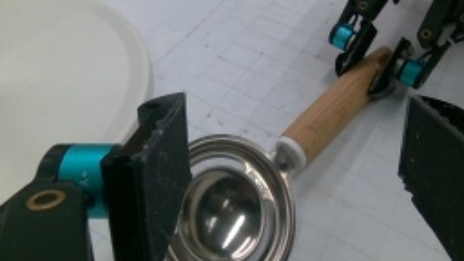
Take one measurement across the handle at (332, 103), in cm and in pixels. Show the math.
Actual span ~ 2.1 cm
Endpoints: (323, 93), (348, 119)
Span in pixels = sqrt((348 - 323)**2 + (119 - 93)**2) = 36 px
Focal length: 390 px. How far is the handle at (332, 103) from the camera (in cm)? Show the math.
Depth = focal length * actual span / span in pixels = 390 * 2.1 / 36 = 22.8 cm
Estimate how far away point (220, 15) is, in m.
0.310
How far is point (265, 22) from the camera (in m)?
0.307
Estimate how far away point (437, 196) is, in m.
0.087
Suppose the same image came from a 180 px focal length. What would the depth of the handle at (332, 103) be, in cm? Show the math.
Depth = focal length * actual span / span in pixels = 180 * 2.1 / 36 = 10.5 cm
